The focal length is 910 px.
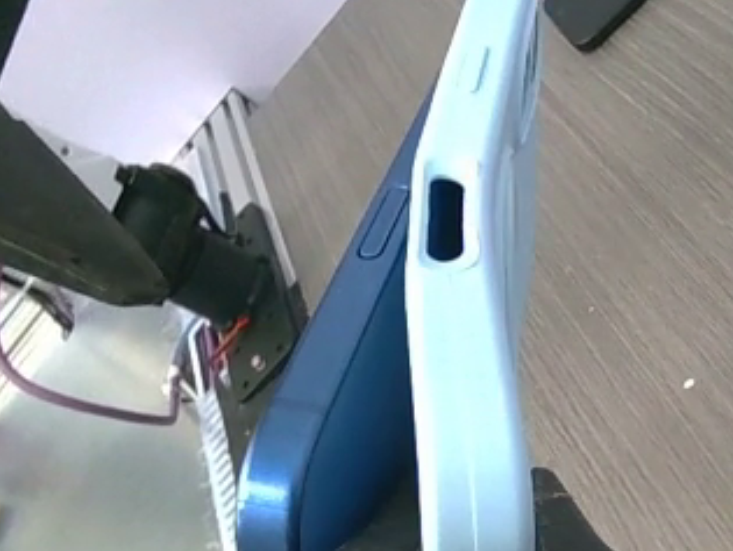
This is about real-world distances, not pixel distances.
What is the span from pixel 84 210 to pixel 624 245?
12.41 inches

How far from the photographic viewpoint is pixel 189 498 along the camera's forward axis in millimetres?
678

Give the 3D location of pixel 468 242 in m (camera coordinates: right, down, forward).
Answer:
(0.013, -0.004, 0.114)

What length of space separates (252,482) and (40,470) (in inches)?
34.45

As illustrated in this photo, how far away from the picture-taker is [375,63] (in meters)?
0.770

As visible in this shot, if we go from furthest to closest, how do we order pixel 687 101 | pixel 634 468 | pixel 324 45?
pixel 324 45 > pixel 687 101 > pixel 634 468

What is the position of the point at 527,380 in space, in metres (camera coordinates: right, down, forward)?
(0.086, 0.056, 0.477)

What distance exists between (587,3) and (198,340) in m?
0.407

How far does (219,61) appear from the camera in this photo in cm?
95.9

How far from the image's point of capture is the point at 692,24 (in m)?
0.508

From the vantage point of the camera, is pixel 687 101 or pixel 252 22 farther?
pixel 252 22

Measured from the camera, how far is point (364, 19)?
82.6 cm

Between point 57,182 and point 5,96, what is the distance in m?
0.770

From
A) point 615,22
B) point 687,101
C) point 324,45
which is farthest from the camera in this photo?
point 324,45

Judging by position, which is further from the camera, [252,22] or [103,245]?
[252,22]

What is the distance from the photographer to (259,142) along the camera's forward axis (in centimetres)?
87.1

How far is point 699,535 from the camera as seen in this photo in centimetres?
35.9

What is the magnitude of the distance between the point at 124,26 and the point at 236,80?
0.114 metres

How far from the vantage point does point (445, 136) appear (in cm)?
12.8

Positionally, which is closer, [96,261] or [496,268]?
[496,268]

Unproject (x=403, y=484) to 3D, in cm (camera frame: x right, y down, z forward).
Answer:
(0.5, 2.7, 11.7)

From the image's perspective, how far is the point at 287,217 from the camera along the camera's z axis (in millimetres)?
767

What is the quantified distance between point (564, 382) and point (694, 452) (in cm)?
9.0
